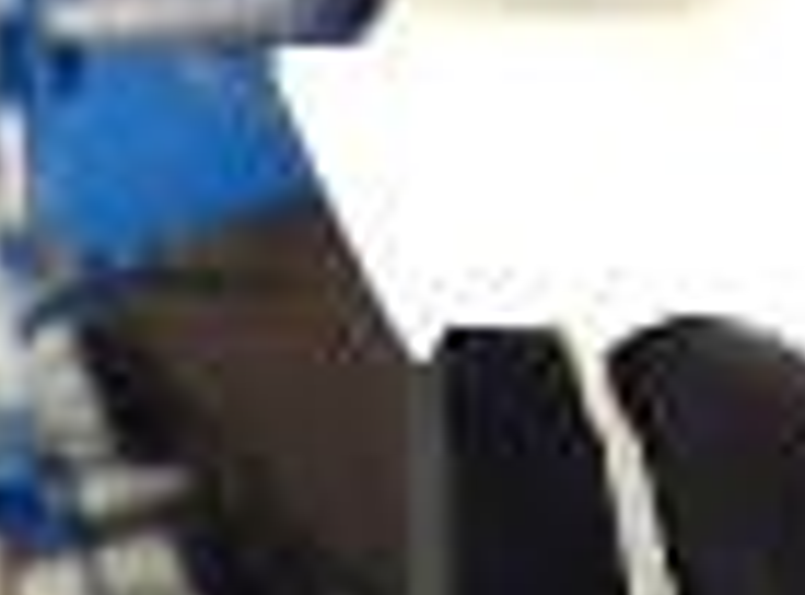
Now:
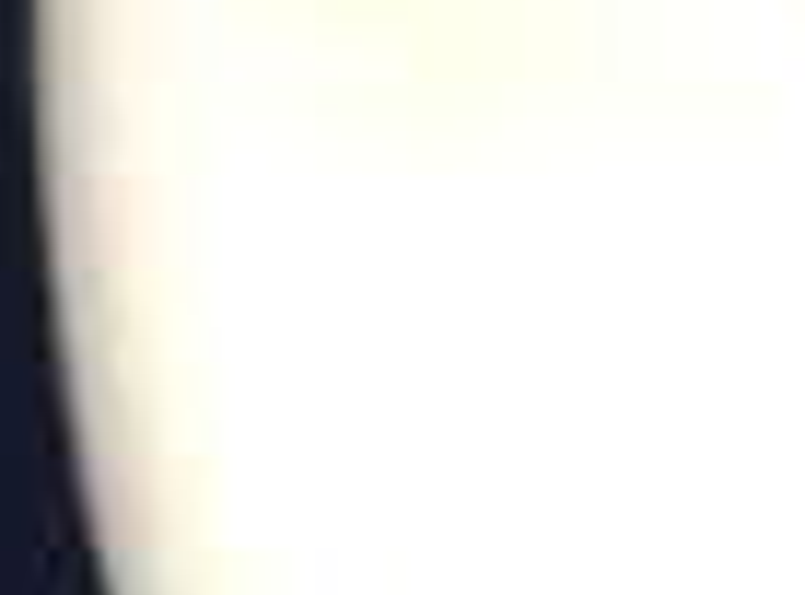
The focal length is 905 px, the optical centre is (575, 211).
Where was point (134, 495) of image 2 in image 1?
out of view
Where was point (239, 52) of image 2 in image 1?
out of view
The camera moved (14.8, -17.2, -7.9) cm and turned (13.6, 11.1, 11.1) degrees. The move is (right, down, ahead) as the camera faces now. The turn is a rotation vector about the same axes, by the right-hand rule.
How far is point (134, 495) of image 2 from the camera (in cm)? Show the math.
In image 1: out of view, so can't triangulate
Depth ≈ 25.2 cm
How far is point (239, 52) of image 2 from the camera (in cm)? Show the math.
In image 1: out of view, so can't triangulate
Depth ≈ 19.7 cm
